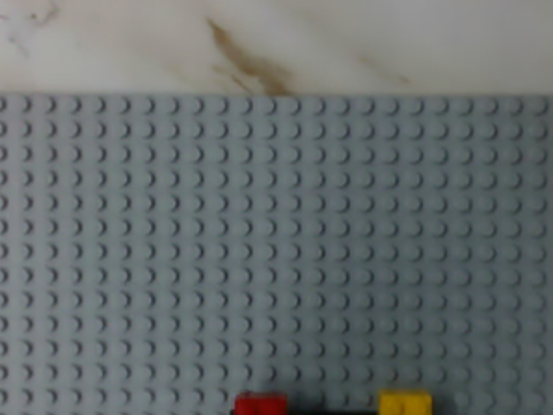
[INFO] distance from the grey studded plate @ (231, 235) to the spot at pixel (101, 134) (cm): 5
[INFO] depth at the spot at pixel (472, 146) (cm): 28
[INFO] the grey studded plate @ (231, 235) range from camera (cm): 28
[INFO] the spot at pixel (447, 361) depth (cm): 27
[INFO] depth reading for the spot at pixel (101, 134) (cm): 28
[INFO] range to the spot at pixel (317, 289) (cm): 27
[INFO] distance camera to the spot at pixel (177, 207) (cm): 28
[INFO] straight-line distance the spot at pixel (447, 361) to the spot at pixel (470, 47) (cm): 10
